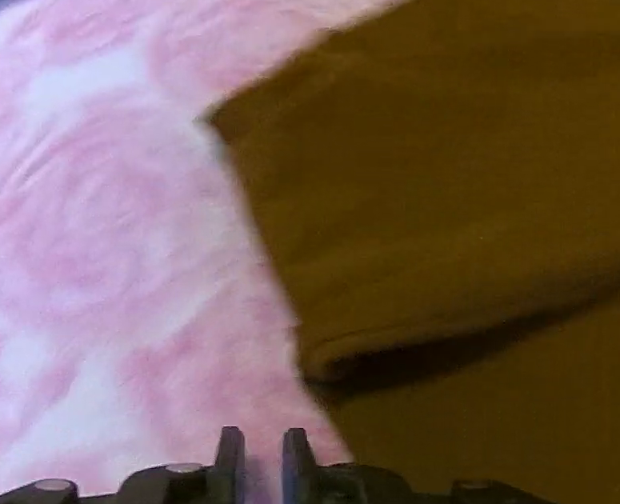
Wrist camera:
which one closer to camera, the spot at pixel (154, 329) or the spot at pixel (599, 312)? The spot at pixel (599, 312)
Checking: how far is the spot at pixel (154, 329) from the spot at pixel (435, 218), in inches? 3.9 inches
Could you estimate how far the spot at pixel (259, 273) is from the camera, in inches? 7.8 inches
